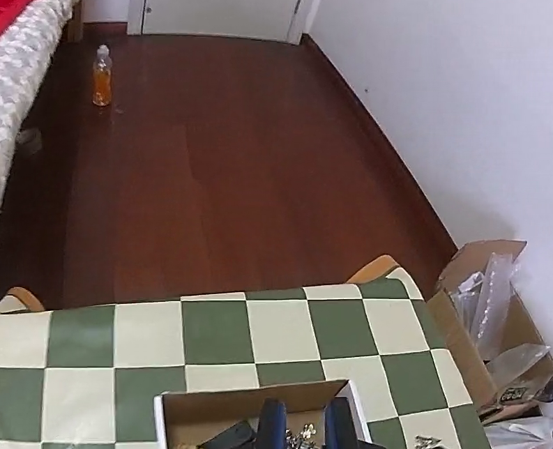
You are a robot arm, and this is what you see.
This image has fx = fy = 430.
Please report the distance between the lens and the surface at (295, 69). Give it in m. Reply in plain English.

The surface at (295, 69) sits about 2.04m away.

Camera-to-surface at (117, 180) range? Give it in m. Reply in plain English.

Its depth is about 1.22m.

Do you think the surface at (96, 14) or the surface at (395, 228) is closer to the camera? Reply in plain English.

The surface at (395, 228), I think.

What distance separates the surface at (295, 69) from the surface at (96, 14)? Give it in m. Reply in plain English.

Somewhere around 1.06m.

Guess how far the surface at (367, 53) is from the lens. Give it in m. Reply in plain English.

Maybe 1.71m.

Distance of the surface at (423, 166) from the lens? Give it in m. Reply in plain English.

The surface at (423, 166) sits about 1.40m away.

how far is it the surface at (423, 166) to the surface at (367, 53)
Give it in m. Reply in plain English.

Looks like 0.63m.

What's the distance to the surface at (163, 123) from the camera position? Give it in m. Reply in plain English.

Around 1.47m.

